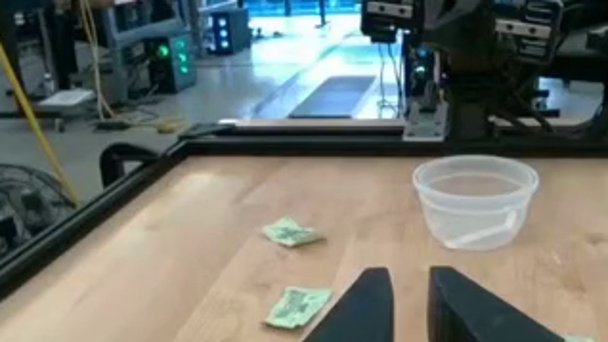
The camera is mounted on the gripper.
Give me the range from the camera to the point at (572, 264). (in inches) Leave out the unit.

18.4

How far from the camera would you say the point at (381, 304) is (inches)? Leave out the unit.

3.5

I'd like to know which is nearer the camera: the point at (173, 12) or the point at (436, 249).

point at (436, 249)

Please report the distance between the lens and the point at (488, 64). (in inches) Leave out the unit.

27.3

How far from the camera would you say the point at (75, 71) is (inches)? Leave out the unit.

178.2

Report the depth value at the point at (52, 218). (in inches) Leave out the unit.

70.3

